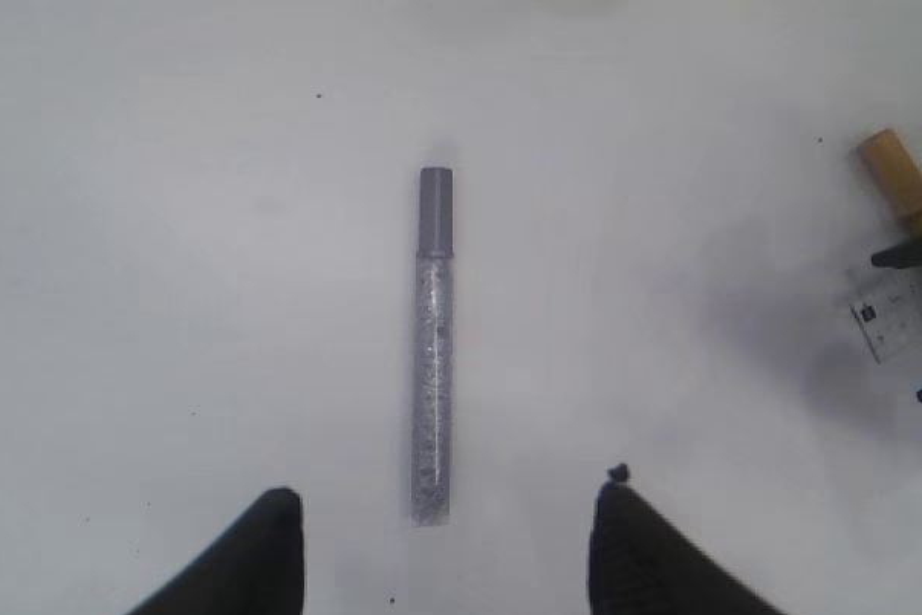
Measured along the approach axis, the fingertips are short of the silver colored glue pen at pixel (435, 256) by 16 cm.
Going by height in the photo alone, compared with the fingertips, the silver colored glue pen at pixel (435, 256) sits higher.
